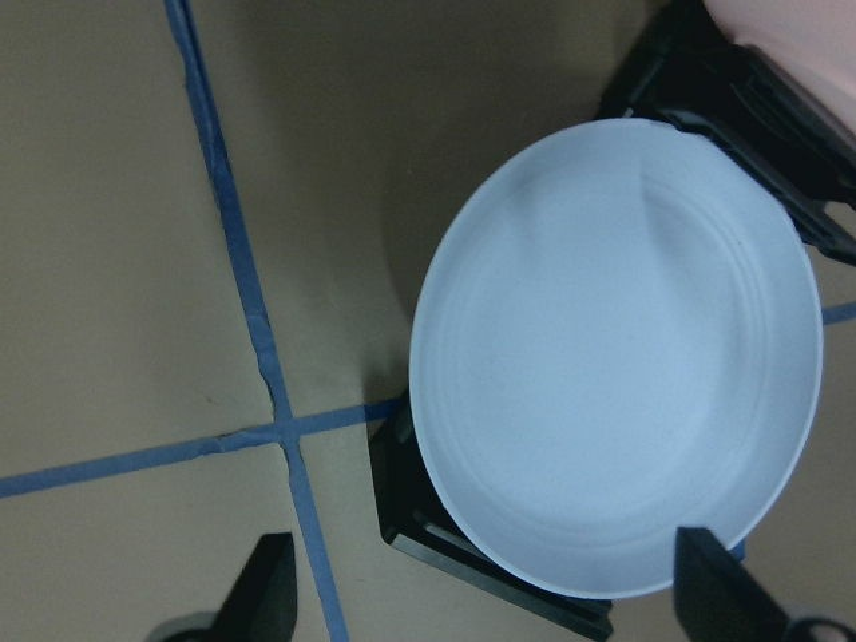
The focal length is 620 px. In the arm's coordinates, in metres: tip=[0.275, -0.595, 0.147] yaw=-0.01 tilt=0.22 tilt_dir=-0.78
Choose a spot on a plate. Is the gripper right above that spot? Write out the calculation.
Plate: pixel (617, 348)
Where the gripper would land: (430, 418)
Error right in the image ≈ 0.095 m
Error up in the image ≈ 0.009 m
Image right, in the arm's axes = (cos(yaw), sin(yaw)) = (cos(-0.01), sin(-0.01)) = (1.000, -0.010)
Image up, in the arm's axes = (-sin(yaw), cos(yaw)) = (0.010, 1.000)
Move = error right × image right + error up × image up = 0.095 × (1.000, -0.010) + 0.009 × (0.010, 1.000) = (0.095, 0.008) m
Goal = tip + move = (0.275, -0.595) + (0.095, 0.008) = (0.370, -0.587) m
Length of the move = √(0.095² + 0.008²) = 0.095 m
Lined up (within 0.02 m)? 0.095 ≥ 0.02, so no
